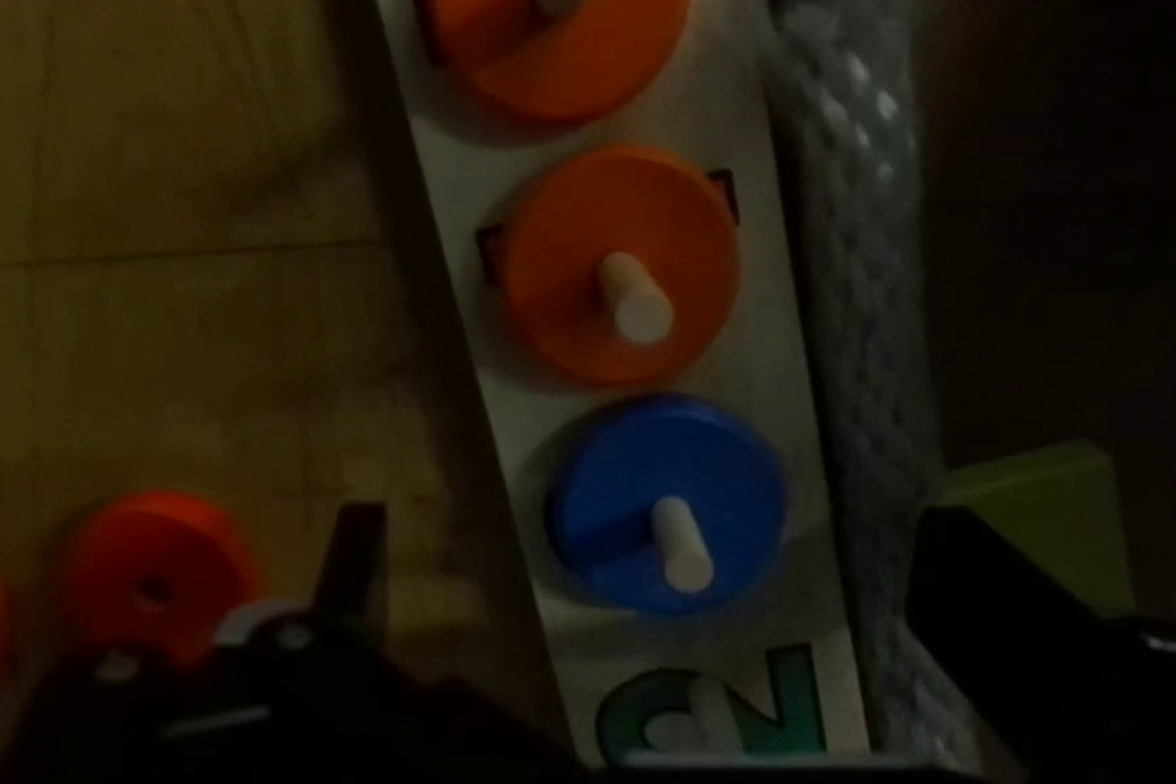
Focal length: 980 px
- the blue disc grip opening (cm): 3.8
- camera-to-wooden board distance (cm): 15.4
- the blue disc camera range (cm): 15.8
